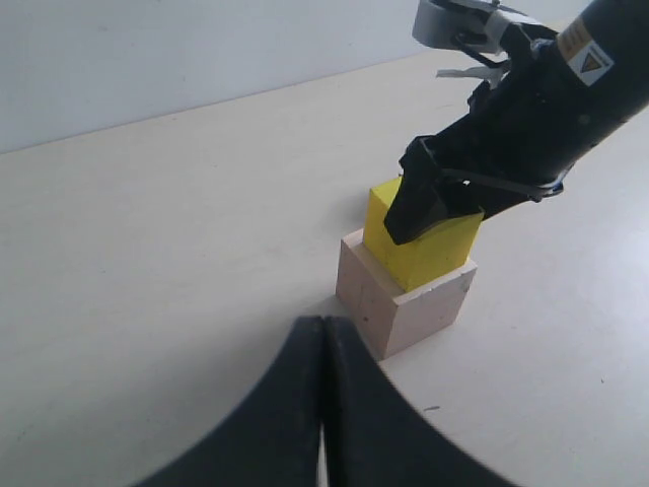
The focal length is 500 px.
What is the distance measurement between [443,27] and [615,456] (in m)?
0.336

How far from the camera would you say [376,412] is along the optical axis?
0.077 metres

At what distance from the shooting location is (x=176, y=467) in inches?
2.39

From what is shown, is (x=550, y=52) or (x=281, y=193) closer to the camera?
(x=550, y=52)

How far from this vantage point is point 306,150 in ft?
2.039

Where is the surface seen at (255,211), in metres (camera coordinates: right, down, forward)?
(-0.073, -0.010, 0.540)

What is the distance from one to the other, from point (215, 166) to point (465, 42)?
13.72 inches

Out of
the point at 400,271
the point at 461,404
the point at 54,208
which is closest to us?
the point at 400,271

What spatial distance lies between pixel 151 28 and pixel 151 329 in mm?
350

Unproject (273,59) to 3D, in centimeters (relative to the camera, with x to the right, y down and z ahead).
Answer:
(-6.8, -22.2, 68.7)

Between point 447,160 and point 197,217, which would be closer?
point 447,160

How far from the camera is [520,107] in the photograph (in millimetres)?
261

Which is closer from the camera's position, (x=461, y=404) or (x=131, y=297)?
(x=461, y=404)

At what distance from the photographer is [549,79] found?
0.807 ft

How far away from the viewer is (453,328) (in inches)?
17.71

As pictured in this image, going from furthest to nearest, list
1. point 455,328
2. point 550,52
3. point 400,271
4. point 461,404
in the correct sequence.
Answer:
point 455,328, point 461,404, point 400,271, point 550,52

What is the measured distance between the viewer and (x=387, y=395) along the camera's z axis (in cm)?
8.2

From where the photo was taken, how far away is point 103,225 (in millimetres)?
514

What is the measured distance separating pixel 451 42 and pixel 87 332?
0.366m

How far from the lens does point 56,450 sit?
0.359 m

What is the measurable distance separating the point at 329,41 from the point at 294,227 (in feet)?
1.074

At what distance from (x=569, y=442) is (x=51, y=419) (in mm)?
390

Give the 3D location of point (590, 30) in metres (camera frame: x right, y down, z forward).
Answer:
(0.120, -0.085, 0.225)
